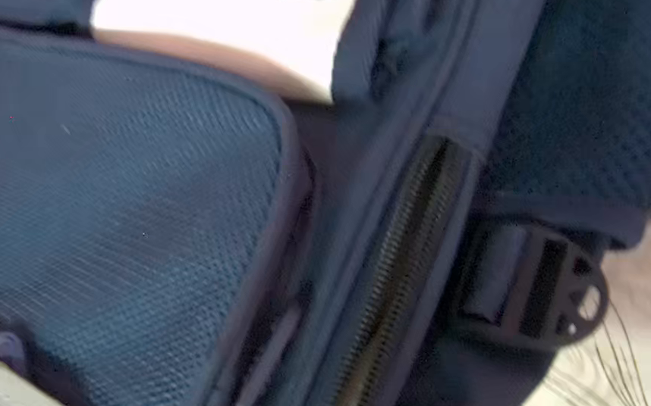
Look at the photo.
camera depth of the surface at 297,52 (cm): 16
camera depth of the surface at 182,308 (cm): 13
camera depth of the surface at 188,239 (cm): 14
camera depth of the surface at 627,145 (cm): 16
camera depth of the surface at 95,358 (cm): 14
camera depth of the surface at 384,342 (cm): 14
